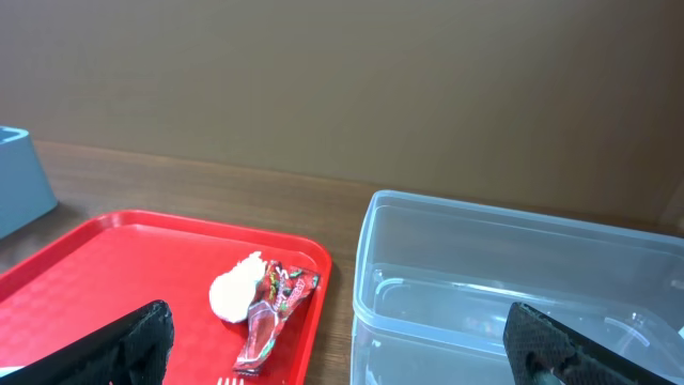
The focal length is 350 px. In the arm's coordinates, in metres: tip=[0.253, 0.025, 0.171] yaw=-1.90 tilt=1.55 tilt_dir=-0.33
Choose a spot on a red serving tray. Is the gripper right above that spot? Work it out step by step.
Red serving tray: pixel (139, 257)
Going straight down, the gripper lands: below the image
Error right in the image ≈ -0.210 m
Error up in the image ≈ 0.246 m
Image right, in the arm's axes = (cos(yaw), sin(yaw)) = (cos(-1.90), sin(-1.90)) = (-0.323, -0.946)
Image up, in the arm's axes = (-sin(yaw), cos(yaw)) = (0.946, -0.323)
Move = error right × image right + error up × image up = -0.210 × (-0.323, -0.946) + 0.246 × (0.946, -0.323) = (0.301, 0.119) m
Goal = tip + move = (0.253, 0.025) + (0.301, 0.119) = (0.554, 0.144) m
Length of the move = √(0.301² + 0.119²) = 0.324 m
Lined up (within 0.02 m)? 0.324 ≥ 0.02, so no
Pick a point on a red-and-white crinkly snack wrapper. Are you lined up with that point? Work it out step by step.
Red-and-white crinkly snack wrapper: pixel (289, 283)
Going straight down, the gripper lands: below the image
Error right in the image ≈ -0.035 m
Error up in the image ≈ 0.208 m
Image right, in the arm's axes = (cos(yaw), sin(yaw)) = (cos(-1.90), sin(-1.90)) = (-0.323, -0.946)
Image up, in the arm's axes = (-sin(yaw), cos(yaw)) = (0.946, -0.323)
Move = error right × image right + error up × image up = -0.035 × (-0.323, -0.946) + 0.208 × (0.946, -0.323) = (0.208, -0.034) m
Goal = tip + move = (0.253, 0.025) + (0.208, -0.034) = (0.461, -0.009) m
Length of the move = √(0.208² + (-0.034)²) = 0.211 m
Lined up (within 0.02 m)? 0.211 ≥ 0.02, so no
